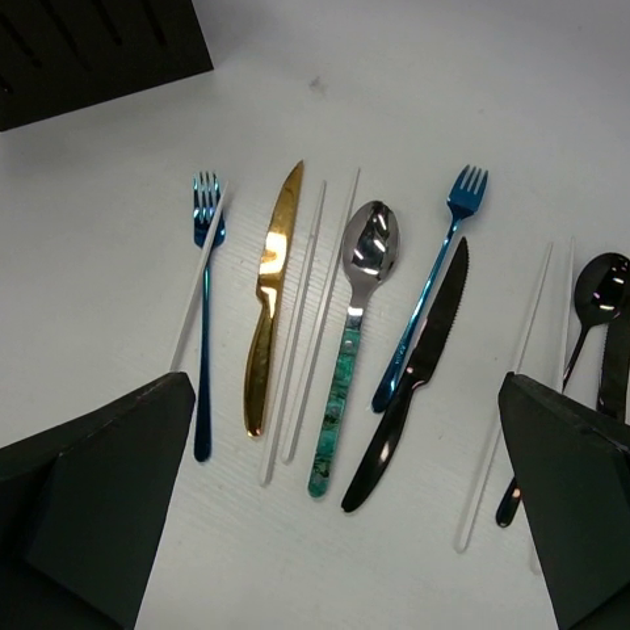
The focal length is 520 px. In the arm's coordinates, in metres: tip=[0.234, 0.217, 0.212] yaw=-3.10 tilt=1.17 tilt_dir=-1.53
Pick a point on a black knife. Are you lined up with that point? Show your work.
Black knife: at (420, 366)
Where the gripper would land if it went straight down: (347, 440)
Offset right in the image ≈ 0.051 m
Offset up in the image ≈ 0.049 m
Image right, in the arm's axes = (cos(yaw), sin(yaw)) = (cos(-3.10), sin(-3.10)) = (-0.999, -0.042)
Image up, in the arm's axes = (-sin(yaw), cos(yaw)) = (0.042, -0.999)
Move = offset right × image right + offset up × image up = 0.051 × (-0.999, -0.042) + 0.049 × (0.042, -0.999) = (-0.049, -0.051) m
New position = tip + move = (0.234, 0.217) + (-0.049, -0.051) = (0.185, 0.166) m
Distance to move = √((-0.049)² + (-0.051)²) = 0.071 m
Lined up (within 0.02 m)? 0.071 ≥ 0.02, so no
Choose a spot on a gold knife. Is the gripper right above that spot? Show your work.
Gold knife: at (268, 302)
Where the gripper would land if it went straight down: (347, 440)
Offset right in the image ≈ -0.057 m
Offset up in the image ≈ 0.097 m
Image right, in the arm's axes = (cos(yaw), sin(yaw)) = (cos(-3.10), sin(-3.10)) = (-0.999, -0.042)
Image up, in the arm's axes = (-sin(yaw), cos(yaw)) = (0.042, -0.999)
Move = offset right × image right + offset up × image up = -0.057 × (-0.999, -0.042) + 0.097 × (0.042, -0.999) = (0.061, -0.095) m
New position = tip + move = (0.234, 0.217) + (0.061, -0.095) = (0.295, 0.122) m
Distance to move = √(0.061² + (-0.095)²) = 0.113 m
Lined up (within 0.02 m)? 0.113 ≥ 0.02, so no
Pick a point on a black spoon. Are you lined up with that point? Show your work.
Black spoon: at (603, 286)
Where the gripper would land if it went straight down: (347, 440)
Offset right in the image ≈ 0.182 m
Offset up in the image ≈ 0.103 m
Image right, in the arm's axes = (cos(yaw), sin(yaw)) = (cos(-3.10), sin(-3.10)) = (-0.999, -0.042)
Image up, in the arm's axes = (-sin(yaw), cos(yaw)) = (0.042, -0.999)
Move = offset right × image right + offset up × image up = 0.182 × (-0.999, -0.042) + 0.103 × (0.042, -0.999) = (-0.177, -0.111) m
New position = tip + move = (0.234, 0.217) + (-0.177, -0.111) = (0.057, 0.106) m
Distance to move = √((-0.177)² + (-0.111)²) = 0.209 m
Lined up (within 0.02 m)? 0.209 ≥ 0.02, so no
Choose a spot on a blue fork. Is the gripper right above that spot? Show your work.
Blue fork: at (204, 355)
Where the gripper would land if it went straight down: (347, 440)
Offset right in the image ≈ -0.102 m
Offset up in the image ≈ 0.059 m
Image right, in the arm's axes = (cos(yaw), sin(yaw)) = (cos(-3.10), sin(-3.10)) = (-0.999, -0.042)
Image up, in the arm's axes = (-sin(yaw), cos(yaw)) = (0.042, -0.999)
Move = offset right × image right + offset up × image up = -0.102 × (-0.999, -0.042) + 0.059 × (0.042, -0.999) = (0.104, -0.055) m
New position = tip + move = (0.234, 0.217) + (0.104, -0.055) = (0.338, 0.162) m
Distance to move = √(0.104² + (-0.055)²) = 0.118 m
Lined up (within 0.02 m)? 0.118 ≥ 0.02, so no
